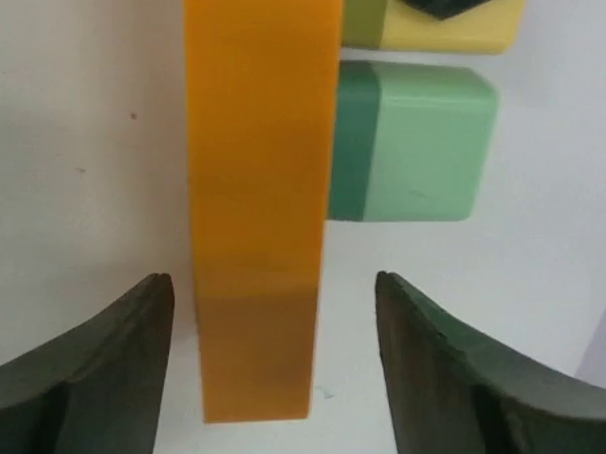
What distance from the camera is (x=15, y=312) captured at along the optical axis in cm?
15.5

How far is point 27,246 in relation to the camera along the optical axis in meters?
0.151

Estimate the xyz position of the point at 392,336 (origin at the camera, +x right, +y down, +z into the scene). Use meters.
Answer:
(0.019, 0.024, 0.127)

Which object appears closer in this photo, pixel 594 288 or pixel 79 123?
pixel 79 123

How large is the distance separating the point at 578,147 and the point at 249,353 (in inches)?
11.73

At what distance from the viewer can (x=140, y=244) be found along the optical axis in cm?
17.5

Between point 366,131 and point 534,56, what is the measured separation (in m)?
0.190

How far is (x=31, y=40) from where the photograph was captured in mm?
133

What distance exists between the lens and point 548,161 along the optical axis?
1.132 ft

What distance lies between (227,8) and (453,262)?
235 mm

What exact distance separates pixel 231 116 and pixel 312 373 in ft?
0.264

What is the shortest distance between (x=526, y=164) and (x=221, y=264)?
245 millimetres

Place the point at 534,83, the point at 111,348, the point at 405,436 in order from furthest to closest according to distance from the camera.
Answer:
the point at 534,83 → the point at 405,436 → the point at 111,348

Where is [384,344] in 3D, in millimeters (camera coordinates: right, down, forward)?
(19, 28, 138)

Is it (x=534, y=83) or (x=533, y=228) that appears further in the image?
(x=533, y=228)

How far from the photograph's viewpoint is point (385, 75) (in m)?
0.143

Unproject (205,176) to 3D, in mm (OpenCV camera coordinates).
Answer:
(-21, -11, 124)

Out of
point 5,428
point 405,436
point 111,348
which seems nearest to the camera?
point 5,428

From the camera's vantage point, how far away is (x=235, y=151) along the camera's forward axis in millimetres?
122

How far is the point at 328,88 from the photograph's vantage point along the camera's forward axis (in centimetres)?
11.7

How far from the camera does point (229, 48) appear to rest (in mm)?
110

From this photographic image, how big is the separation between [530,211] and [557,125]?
5.3 centimetres

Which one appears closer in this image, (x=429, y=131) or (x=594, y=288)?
(x=429, y=131)
